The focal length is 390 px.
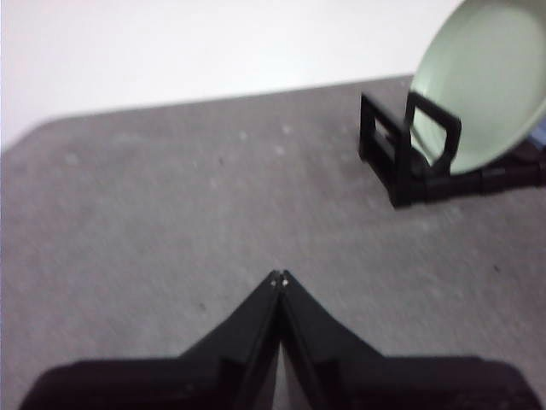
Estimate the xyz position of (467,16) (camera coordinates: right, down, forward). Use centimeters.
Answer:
(19.7, -19.8, 40.7)

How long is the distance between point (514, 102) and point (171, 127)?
463mm

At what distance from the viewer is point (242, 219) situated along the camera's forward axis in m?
0.37

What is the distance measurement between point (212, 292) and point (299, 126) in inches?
13.05

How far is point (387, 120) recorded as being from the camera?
355mm

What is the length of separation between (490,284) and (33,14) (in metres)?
0.75

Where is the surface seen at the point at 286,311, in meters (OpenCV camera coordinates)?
(0.002, 0.028, 0.104)

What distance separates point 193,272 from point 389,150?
0.22m

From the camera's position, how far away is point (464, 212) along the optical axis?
351 millimetres

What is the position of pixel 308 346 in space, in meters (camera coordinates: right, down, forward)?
(0.006, 0.030, 0.083)

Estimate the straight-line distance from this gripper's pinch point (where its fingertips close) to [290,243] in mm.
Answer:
204

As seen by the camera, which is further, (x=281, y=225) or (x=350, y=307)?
(x=281, y=225)

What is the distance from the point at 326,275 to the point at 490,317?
0.370ft

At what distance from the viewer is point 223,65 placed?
2.288 ft

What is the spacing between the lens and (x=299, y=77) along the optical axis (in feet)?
2.37

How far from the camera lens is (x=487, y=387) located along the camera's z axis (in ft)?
0.17

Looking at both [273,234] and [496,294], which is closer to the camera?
[496,294]

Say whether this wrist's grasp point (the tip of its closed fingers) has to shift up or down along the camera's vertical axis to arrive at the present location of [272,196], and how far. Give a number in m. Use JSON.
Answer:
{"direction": "up", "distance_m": 0.037}

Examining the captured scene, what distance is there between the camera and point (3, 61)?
2.143ft

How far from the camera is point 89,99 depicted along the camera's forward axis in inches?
27.60

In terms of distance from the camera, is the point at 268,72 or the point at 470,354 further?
the point at 268,72

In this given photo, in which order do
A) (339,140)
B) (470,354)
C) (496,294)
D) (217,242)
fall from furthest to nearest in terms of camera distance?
(339,140) → (217,242) → (496,294) → (470,354)

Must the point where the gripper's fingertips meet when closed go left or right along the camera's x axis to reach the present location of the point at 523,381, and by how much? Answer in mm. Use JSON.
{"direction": "right", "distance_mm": 34}

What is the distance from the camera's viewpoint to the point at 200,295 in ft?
0.96

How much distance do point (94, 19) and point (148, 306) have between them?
22.05 inches

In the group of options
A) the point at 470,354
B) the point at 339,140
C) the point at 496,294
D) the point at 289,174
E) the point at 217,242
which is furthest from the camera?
the point at 339,140

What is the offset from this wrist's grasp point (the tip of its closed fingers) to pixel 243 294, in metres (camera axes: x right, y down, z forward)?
(-0.027, 0.040, 0.158)
